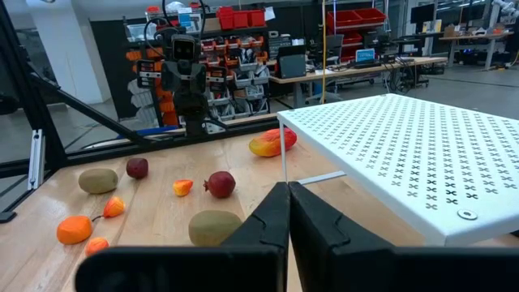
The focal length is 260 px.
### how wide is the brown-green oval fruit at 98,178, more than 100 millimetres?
No.

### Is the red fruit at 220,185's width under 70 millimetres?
Yes.

